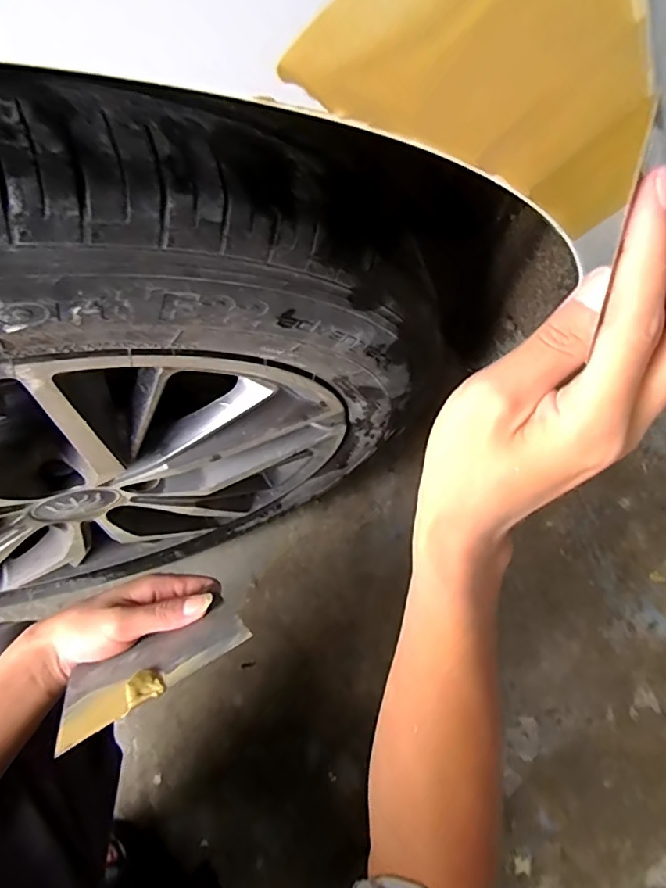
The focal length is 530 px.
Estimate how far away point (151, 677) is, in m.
0.34
